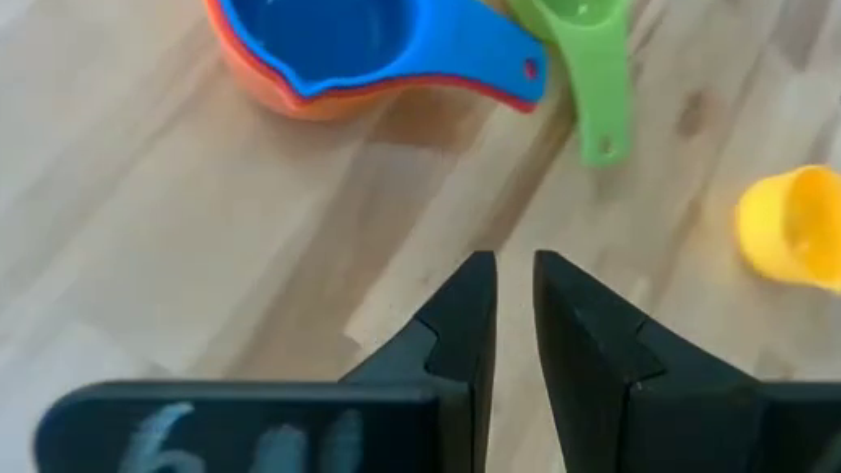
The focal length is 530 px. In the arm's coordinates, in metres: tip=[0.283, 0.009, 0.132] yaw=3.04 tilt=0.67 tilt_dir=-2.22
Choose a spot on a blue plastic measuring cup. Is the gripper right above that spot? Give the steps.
Blue plastic measuring cup: pixel (346, 12)
Where the gripper would land: (372, 289)
Gap right in the picture ≈ -0.022 m
Gap up in the picture ≈ 0.122 m
Picture right, in the arm's axes = (cos(yaw), sin(yaw)) = (cos(3.04), sin(3.04)) = (-0.995, 0.101)
Picture up, in the arm's axes = (-sin(yaw), cos(yaw)) = (-0.101, -0.995)
Move = gap right * picture right + gap up * picture up = -0.022 * (-0.995, 0.101) + 0.122 * (-0.101, -0.995) = (0.010, -0.124) m
Goal = tip + move = (0.283, 0.009) + (0.010, -0.124) = (0.293, -0.115) m
Length of the move = sqrt(0.010^2 + (-0.124)^2) = 0.124 m
Lined up (within 0.02 m)? 0.124 >= 0.02, so no
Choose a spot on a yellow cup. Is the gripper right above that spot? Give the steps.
Yellow cup: pixel (815, 213)
Where the gripper would land: (372, 289)
Gap right in the picture ≈ 0.277 m
Gap up in the picture ≈ 0.046 m
Picture right, in the arm's axes = (cos(yaw), sin(yaw)) = (cos(3.04), sin(3.04)) = (-0.995, 0.101)
Picture up, in the arm's axes = (-sin(yaw), cos(yaw)) = (-0.101, -0.995)
Move = gap right * picture right + gap up * picture up = 0.277 * (-0.995, 0.101) + 0.046 * (-0.101, -0.995) = (-0.280, -0.018) m
Goal = tip + move = (0.283, 0.009) + (-0.280, -0.018) = (0.003, -0.009) m
Length of the move = sqrt((-0.280)^2 + (-0.018)^2) = 0.281 m
Lined up (within 0.02 m)? 0.281 >= 0.02, so no
